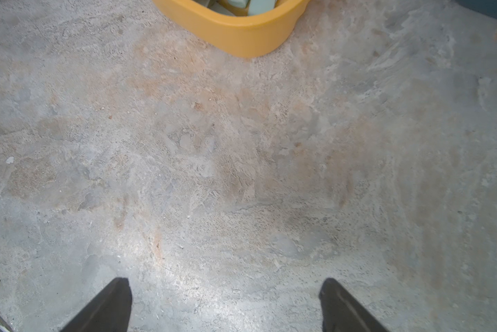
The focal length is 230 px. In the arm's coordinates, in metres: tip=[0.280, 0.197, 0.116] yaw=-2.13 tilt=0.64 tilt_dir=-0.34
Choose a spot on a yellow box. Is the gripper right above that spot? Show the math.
Yellow box: at (245, 36)
Spot straight below the gripper: (244, 239)
Offset right in the picture ≈ 0.005 m
Offset up in the picture ≈ 0.137 m
Picture right, in the arm's axes = (cos(yaw), sin(yaw)) = (cos(-2.13), sin(-2.13)) = (-0.531, -0.848)
Picture up, in the arm's axes = (-sin(yaw), cos(yaw)) = (0.848, -0.531)
Move = offset right · picture right + offset up · picture up = 0.005 · (-0.531, -0.848) + 0.137 · (0.848, -0.531) = (0.114, -0.077) m
Target = tip + move = (0.280, 0.197) + (0.114, -0.077) = (0.394, 0.120) m
Distance to move = √(0.114² + (-0.077)²) = 0.138 m
Lined up (within 0.02 m)? 0.138 ≥ 0.02, so no
